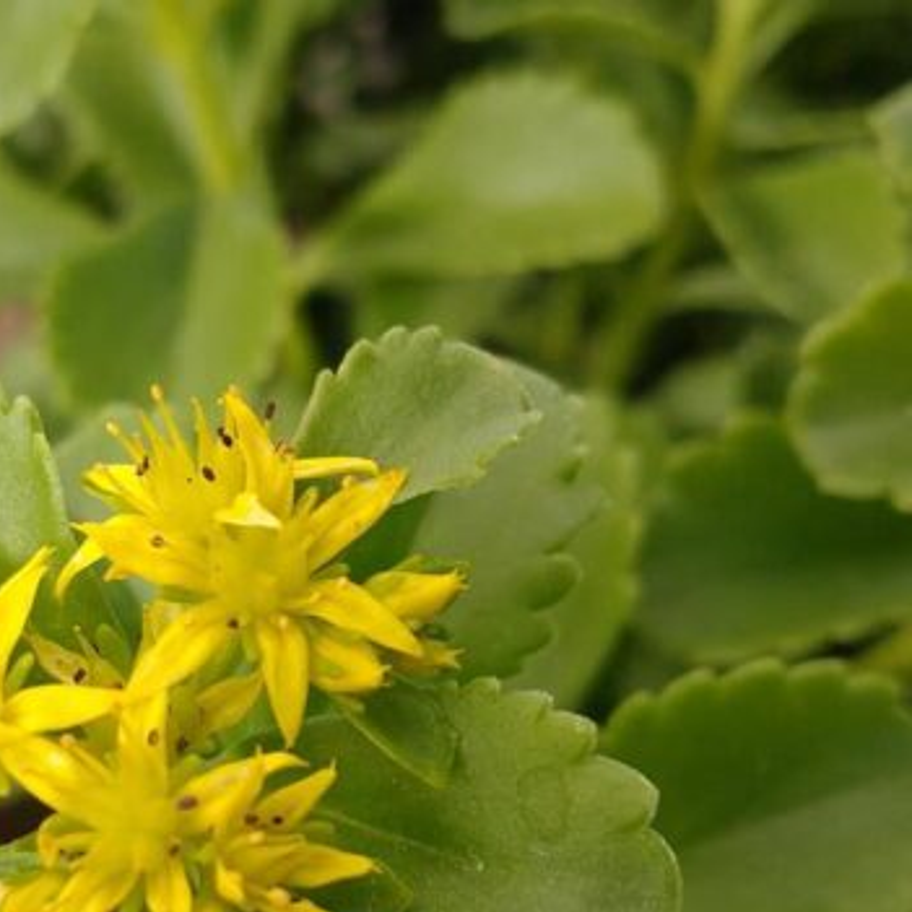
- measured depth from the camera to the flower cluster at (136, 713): 5.2 inches.
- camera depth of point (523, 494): 5.9 inches.
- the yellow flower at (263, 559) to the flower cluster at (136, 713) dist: 0.4 inches.
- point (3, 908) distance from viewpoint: 5.3 inches.
